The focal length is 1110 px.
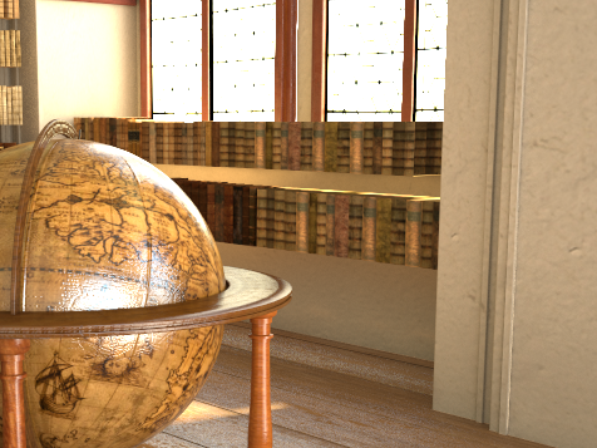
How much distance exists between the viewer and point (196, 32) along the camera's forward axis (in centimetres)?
829

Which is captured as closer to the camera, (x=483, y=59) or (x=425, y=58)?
(x=483, y=59)

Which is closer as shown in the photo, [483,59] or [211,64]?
[483,59]

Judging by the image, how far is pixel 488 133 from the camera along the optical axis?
533cm

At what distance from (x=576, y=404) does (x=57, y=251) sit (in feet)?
9.75

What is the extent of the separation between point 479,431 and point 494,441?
0.55ft

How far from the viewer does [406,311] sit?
695 cm

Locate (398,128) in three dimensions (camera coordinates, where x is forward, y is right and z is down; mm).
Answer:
(6069, 528, -503)

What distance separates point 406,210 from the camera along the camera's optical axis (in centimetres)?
607

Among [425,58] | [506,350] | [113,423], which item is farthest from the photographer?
[425,58]

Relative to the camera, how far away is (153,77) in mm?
8707

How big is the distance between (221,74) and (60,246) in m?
5.54

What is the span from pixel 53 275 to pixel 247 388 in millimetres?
3465

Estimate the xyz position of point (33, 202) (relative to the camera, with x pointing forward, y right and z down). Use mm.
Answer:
(2745, -659, -54)

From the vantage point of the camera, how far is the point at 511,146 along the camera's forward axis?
16.8 feet

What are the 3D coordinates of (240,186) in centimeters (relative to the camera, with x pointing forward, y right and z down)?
(715, -37, -24)

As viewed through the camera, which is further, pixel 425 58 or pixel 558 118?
pixel 425 58

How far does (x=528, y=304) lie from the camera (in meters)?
5.09

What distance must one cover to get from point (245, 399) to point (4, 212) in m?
3.22

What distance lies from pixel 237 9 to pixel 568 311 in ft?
12.8

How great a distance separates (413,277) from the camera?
6.90 meters

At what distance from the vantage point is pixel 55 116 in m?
8.40

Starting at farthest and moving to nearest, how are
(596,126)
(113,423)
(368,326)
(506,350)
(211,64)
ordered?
(211,64), (368,326), (506,350), (596,126), (113,423)
